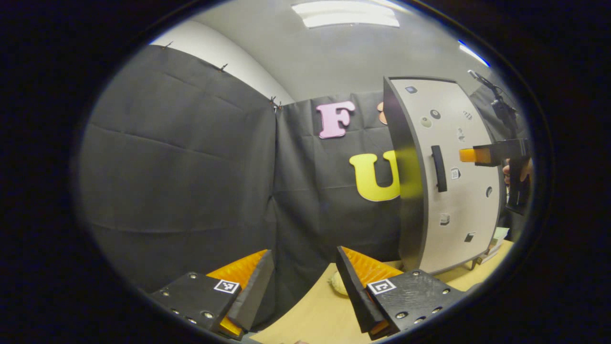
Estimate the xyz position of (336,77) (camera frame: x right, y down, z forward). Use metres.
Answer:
(0.500, -1.740, 1.930)

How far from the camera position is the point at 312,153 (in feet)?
3.188

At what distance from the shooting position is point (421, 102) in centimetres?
36.6

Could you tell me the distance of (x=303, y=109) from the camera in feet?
3.671

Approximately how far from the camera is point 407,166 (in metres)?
0.478

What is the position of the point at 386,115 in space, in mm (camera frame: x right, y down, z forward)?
(425, -343, 654)

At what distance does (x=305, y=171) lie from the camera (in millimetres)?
952

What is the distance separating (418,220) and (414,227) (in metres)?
0.053

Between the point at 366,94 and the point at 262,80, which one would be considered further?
the point at 262,80

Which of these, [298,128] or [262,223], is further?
[298,128]

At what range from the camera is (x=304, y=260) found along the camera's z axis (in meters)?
0.833

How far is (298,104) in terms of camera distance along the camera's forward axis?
3.791 ft

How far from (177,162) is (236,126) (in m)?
0.449

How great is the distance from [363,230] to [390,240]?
0.176m

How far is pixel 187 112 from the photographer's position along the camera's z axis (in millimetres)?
509

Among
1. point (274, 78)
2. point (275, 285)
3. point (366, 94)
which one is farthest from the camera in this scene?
point (274, 78)

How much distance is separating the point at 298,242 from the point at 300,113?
105.0 cm
